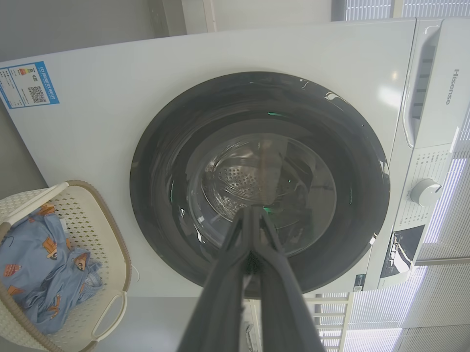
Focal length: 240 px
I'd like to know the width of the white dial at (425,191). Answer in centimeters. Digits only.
4.9
